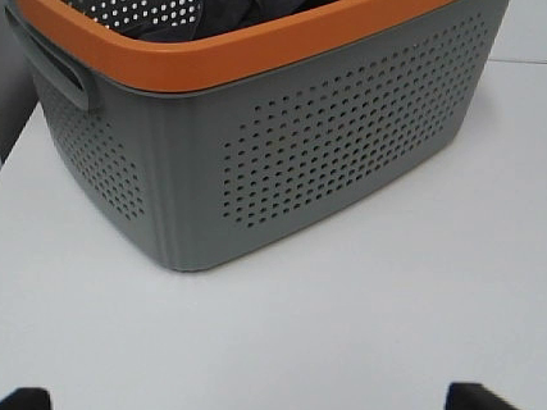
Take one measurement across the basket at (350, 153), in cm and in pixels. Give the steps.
Actual size ≈ 35.2 cm
Edges: (49, 128), (459, 128)
Size in pixels = 459 − 49 = 410 px
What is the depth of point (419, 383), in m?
0.418
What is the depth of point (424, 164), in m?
0.572
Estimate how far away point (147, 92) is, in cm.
33.9
